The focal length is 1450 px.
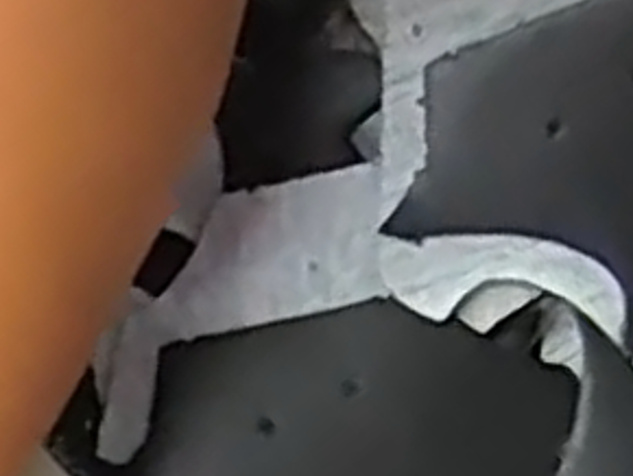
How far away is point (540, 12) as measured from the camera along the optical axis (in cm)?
40.3

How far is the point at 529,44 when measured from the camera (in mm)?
405

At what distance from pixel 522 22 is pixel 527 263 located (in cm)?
6.5

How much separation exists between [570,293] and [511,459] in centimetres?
4.8

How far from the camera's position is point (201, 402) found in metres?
0.407

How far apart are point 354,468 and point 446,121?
3.93 inches

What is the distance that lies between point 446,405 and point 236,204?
0.083 m

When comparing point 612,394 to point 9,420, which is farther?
point 612,394

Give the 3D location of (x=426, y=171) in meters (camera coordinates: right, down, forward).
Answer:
(0.030, -0.018, 0.410)

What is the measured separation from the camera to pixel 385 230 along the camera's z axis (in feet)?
1.343

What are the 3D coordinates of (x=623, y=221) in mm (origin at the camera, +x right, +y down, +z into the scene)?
(83, -4, 404)

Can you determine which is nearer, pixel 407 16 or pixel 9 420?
pixel 9 420

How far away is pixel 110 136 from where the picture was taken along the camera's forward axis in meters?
0.332

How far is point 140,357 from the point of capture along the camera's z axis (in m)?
0.414

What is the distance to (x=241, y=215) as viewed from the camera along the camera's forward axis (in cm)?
42.1

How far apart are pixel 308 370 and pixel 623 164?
4.02 inches

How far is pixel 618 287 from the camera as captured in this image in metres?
0.403

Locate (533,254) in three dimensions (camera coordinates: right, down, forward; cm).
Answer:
(5.9, 0.5, 40.7)

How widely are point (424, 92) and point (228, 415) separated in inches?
4.16

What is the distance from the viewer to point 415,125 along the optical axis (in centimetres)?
41.3

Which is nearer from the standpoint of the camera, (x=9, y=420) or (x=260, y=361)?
(x=9, y=420)
